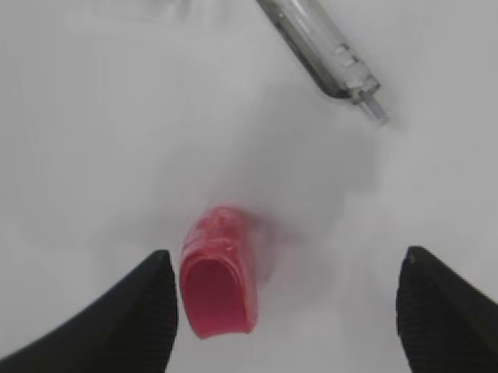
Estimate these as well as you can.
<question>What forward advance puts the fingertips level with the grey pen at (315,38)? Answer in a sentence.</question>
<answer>Counting only the direction the gripper points, the grey pen at (315,38) is ahead of the jaw tips by 0.042 m.</answer>
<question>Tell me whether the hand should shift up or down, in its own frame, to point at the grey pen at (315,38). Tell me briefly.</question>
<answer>Shift up.</answer>
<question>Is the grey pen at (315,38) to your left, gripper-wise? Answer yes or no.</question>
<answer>no</answer>
